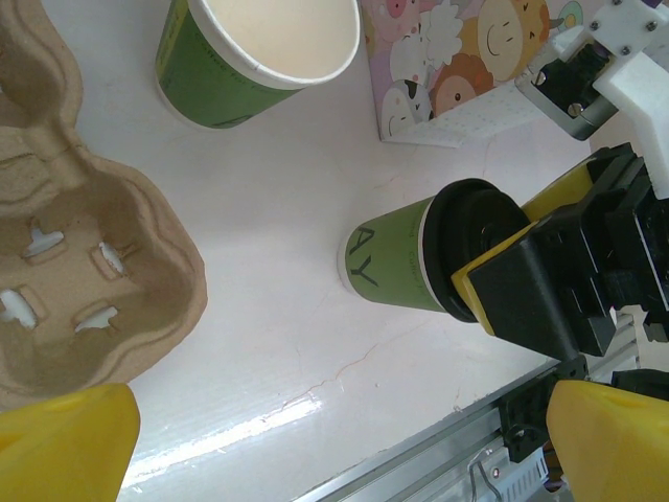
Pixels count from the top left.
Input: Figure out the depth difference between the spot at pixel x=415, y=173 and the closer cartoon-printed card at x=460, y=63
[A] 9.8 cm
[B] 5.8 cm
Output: A
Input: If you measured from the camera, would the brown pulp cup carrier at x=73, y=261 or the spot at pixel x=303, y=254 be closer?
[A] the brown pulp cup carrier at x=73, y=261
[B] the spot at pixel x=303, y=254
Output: A
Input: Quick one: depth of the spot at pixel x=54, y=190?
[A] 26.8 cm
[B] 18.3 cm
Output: B
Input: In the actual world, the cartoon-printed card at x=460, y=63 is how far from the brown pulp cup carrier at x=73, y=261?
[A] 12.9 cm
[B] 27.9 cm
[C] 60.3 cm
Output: B
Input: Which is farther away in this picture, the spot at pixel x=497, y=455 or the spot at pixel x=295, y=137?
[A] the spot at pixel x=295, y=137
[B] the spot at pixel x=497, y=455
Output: B
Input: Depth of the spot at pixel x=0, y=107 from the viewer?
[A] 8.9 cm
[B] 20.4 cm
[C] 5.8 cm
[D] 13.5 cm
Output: B
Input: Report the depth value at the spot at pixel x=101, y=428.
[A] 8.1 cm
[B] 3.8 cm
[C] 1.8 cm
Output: A
